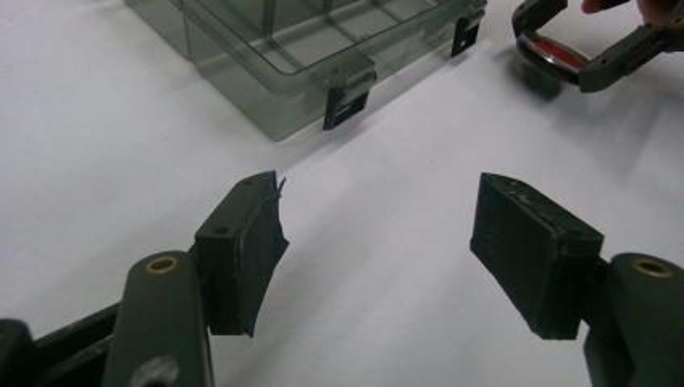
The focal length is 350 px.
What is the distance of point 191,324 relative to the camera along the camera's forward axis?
52mm

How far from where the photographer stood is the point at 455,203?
0.173 m

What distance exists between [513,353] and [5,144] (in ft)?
0.708

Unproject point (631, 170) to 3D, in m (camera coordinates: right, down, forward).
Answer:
(0.186, -0.015, 0.224)

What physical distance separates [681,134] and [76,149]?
1.248ft

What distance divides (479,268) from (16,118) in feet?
0.669

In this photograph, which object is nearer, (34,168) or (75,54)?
(34,168)

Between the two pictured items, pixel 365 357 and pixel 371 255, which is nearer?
pixel 365 357

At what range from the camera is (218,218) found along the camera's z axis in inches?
2.97

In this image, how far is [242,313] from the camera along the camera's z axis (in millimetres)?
72

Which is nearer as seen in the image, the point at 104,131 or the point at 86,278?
the point at 86,278

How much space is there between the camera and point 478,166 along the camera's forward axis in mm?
191

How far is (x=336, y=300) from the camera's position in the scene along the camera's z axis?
0.440 feet

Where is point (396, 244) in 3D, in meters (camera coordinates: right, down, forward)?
(0.024, 0.022, 0.153)

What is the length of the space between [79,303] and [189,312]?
0.281 feet

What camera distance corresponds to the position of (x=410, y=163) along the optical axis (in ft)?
0.590

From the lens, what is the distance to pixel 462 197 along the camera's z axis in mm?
176

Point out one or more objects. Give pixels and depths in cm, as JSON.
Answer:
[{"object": "box", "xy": [275, 49], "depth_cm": 19.8}]
